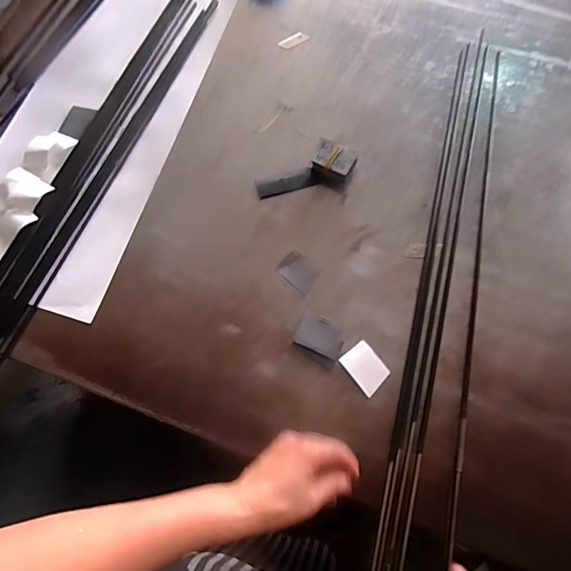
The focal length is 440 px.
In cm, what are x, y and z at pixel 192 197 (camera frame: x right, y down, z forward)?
(-12.7, -12.1, 60.0)

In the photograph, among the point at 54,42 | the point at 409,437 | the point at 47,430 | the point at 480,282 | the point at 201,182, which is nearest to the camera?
the point at 409,437

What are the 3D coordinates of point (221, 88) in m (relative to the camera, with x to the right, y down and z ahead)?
(-0.094, -0.291, 0.646)

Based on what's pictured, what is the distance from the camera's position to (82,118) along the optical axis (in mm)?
640

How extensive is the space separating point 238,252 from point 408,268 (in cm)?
22.0

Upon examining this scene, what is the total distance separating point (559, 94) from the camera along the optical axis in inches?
25.10

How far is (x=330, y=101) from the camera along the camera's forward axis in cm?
63.7

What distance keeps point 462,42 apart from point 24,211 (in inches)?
26.80

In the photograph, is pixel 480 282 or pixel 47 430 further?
pixel 47 430

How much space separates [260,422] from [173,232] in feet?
0.884

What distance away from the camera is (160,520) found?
1.122 ft

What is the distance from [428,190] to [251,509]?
445 mm

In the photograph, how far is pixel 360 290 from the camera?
552 millimetres

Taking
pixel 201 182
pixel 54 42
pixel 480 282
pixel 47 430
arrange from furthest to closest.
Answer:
pixel 47 430, pixel 54 42, pixel 201 182, pixel 480 282

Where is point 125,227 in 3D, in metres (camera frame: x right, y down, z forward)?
(-0.214, -0.077, 0.585)

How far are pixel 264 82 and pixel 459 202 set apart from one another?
1.090ft

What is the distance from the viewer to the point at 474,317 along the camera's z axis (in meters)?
0.531

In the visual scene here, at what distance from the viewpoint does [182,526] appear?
0.345 metres

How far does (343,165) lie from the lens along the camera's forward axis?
0.575m

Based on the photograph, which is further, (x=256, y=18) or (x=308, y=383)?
(x=256, y=18)

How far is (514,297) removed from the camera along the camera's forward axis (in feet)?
1.750

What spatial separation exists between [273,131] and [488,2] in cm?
41.1

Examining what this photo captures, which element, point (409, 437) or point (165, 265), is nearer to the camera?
point (409, 437)
